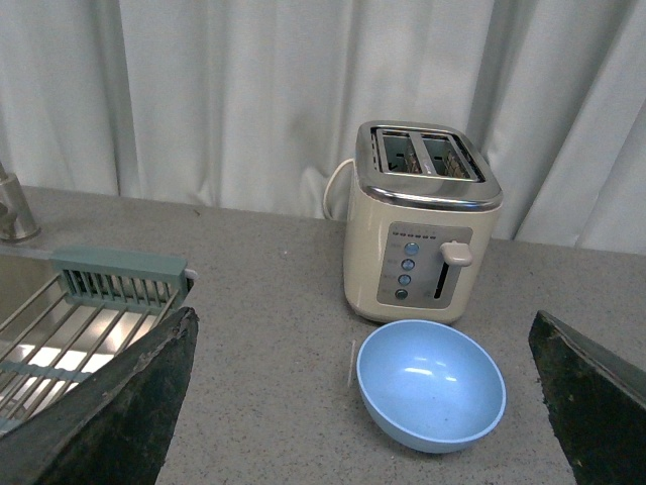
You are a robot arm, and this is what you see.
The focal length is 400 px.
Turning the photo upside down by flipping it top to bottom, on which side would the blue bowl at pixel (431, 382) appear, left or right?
right
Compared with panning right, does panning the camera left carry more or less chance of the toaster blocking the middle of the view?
less
